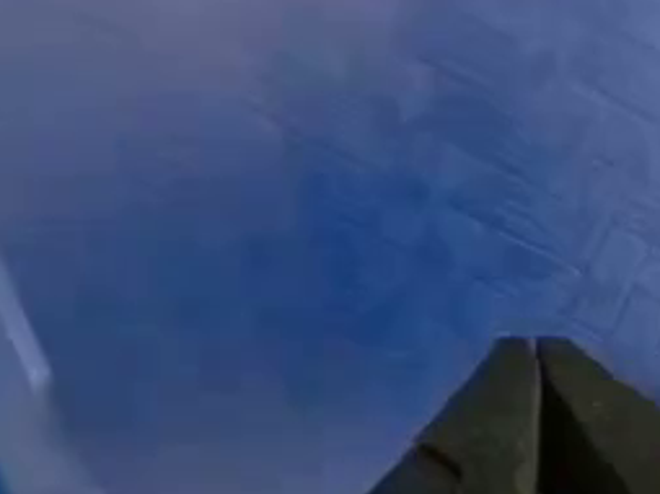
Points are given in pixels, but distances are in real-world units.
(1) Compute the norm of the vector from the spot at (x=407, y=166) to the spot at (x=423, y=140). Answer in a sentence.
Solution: The distance separating the spot at (x=407, y=166) and the spot at (x=423, y=140) is roughly 0.5cm.
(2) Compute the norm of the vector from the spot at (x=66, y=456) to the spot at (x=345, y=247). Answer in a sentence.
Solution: The distance separating the spot at (x=66, y=456) and the spot at (x=345, y=247) is roughly 5.6cm.
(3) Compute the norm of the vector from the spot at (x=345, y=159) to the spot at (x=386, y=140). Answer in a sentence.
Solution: The distance separating the spot at (x=345, y=159) and the spot at (x=386, y=140) is roughly 0.7cm.
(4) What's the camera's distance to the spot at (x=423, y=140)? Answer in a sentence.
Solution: In this image, the depth of the spot at (x=423, y=140) is roughly 12.9cm.
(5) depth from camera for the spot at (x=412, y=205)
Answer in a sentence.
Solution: The spot at (x=412, y=205) is at a depth of 13.0cm.
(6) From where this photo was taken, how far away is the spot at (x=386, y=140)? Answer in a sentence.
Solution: From the look of it, the spot at (x=386, y=140) is 12.9cm from the camera.
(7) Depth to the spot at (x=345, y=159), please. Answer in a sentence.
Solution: The range from the camera to the spot at (x=345, y=159) is 13.0cm.
